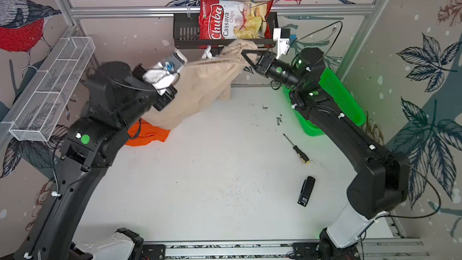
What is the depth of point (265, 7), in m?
0.867
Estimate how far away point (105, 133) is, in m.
0.390
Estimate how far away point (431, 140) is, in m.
0.726
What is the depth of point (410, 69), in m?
0.786
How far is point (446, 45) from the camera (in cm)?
66.8
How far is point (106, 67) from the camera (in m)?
0.401
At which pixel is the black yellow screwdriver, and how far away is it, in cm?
(303, 157), 95.9 cm
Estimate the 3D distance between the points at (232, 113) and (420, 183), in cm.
69.6
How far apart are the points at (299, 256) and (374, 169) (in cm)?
45.7
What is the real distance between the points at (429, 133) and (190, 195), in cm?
79.4
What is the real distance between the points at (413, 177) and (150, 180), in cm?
91.2
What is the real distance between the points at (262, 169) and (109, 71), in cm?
73.5
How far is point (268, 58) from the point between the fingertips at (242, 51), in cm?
9.8
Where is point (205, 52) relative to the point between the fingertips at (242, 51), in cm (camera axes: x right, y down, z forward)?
-11.2, 1.7, -6.6
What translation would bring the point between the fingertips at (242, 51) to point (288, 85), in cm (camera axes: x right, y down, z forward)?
12.0, 10.9, -5.7
